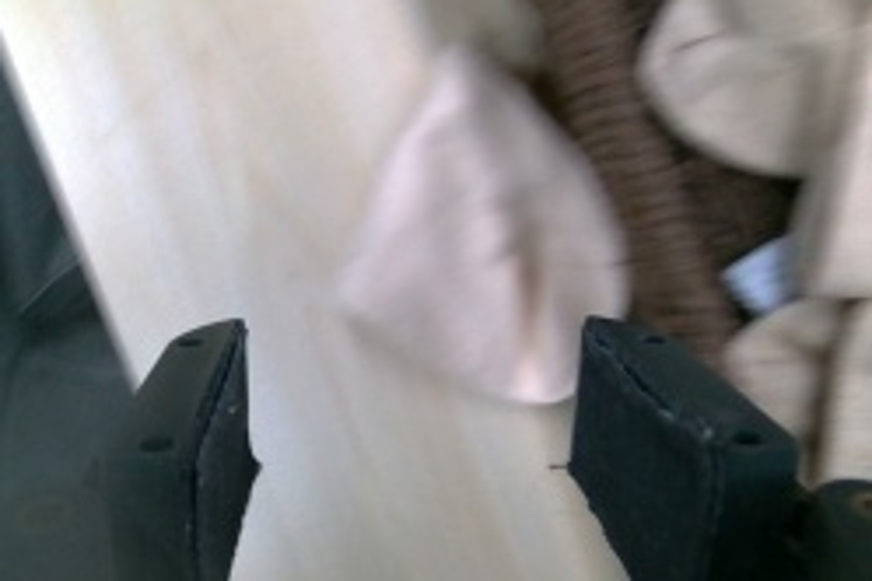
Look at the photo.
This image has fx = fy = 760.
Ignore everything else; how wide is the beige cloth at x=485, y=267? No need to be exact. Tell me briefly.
Probably around 9 cm.
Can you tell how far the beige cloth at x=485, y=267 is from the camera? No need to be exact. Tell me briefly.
25 cm, roughly.
